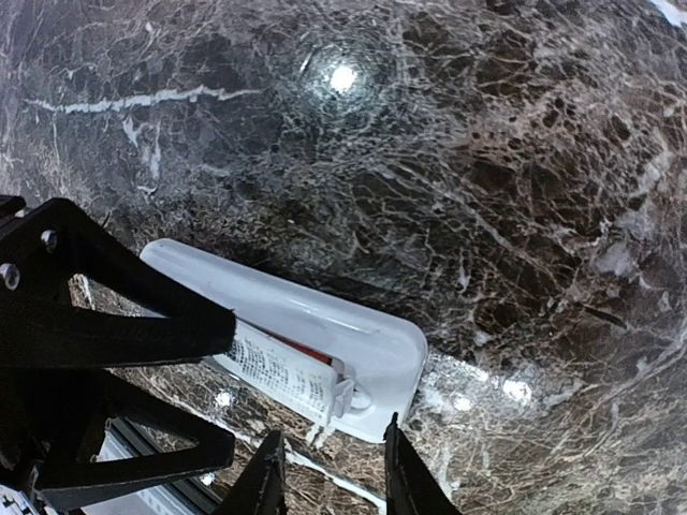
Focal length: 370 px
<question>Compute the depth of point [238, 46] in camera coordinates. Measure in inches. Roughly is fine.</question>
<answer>5 inches, roughly.</answer>
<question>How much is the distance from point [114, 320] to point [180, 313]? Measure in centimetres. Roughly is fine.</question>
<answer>They're about 2 centimetres apart.</answer>
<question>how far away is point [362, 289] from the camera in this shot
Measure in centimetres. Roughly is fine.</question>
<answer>About 13 centimetres.</answer>
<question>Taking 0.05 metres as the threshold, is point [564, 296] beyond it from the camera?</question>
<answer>yes</answer>
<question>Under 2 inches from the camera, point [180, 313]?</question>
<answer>no</answer>
